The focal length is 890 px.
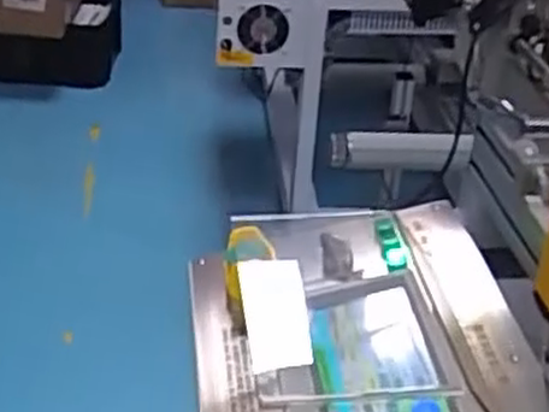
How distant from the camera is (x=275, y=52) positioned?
2.070 metres

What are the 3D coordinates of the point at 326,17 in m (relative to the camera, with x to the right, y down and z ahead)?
(0.120, -0.430, 2.029)

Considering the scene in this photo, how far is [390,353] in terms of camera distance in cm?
81.9

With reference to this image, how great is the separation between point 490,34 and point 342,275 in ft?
0.869

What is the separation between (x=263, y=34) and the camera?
2084 millimetres

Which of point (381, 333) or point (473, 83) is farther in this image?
point (473, 83)

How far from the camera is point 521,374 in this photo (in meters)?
0.669

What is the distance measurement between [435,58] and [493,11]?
1.950 metres

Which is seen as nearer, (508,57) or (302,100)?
(508,57)

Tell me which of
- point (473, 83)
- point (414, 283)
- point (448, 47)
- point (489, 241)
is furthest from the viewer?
point (448, 47)

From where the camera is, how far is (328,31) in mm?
2055

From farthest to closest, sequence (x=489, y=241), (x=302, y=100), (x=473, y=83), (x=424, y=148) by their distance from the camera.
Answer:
(x=302, y=100) → (x=424, y=148) → (x=489, y=241) → (x=473, y=83)

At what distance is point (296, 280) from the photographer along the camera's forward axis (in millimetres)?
813

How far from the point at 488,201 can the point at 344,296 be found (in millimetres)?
266

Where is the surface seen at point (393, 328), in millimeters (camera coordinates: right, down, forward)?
(106, 109, 801)

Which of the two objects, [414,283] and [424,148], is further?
[424,148]

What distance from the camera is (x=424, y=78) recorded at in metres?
2.825

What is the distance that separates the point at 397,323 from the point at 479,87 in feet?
0.854

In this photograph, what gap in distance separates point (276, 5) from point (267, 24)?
61 mm

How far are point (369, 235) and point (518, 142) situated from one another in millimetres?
158

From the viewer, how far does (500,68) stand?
2.854 feet

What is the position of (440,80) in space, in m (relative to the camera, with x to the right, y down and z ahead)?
(0.524, -0.398, 2.822)

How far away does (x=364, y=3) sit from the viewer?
2091mm
